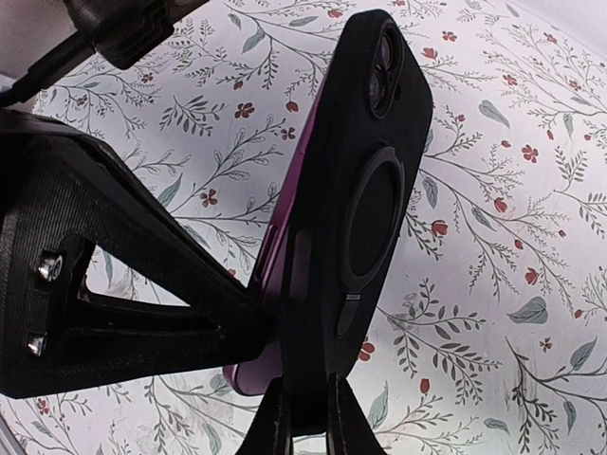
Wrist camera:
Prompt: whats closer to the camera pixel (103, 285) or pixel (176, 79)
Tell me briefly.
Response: pixel (103, 285)

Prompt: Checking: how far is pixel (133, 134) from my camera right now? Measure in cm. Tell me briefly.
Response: Roughly 25.5 cm.

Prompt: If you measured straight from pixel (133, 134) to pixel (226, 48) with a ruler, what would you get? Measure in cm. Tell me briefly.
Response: approx 12.1 cm

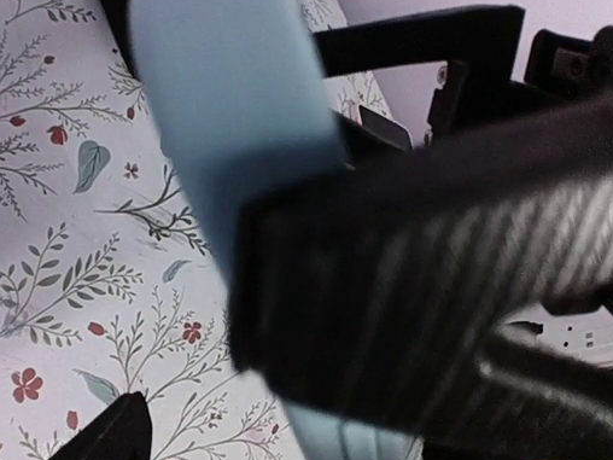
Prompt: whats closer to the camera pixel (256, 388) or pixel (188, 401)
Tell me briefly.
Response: pixel (188, 401)

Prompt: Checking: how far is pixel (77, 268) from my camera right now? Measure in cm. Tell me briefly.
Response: Roughly 18.6 cm.

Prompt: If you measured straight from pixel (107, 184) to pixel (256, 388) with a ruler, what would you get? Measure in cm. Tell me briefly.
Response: approx 16.4 cm

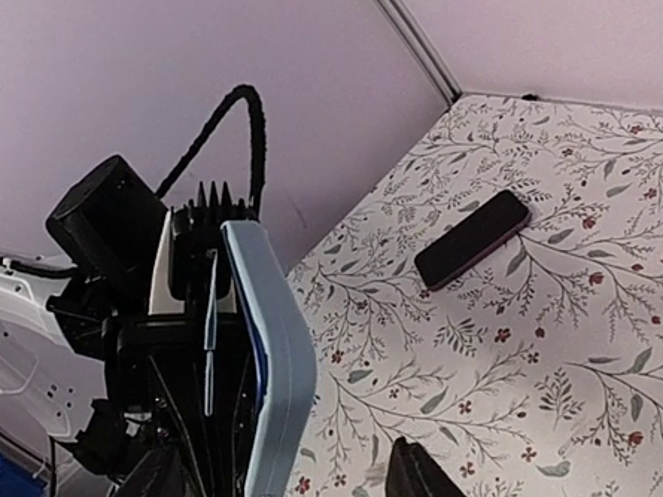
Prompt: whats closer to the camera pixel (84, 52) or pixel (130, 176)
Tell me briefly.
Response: pixel (130, 176)

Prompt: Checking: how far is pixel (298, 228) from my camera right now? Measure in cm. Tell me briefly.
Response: Roughly 85.2 cm.

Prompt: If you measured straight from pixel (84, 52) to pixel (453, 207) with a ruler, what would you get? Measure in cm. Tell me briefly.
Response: approx 55.7 cm

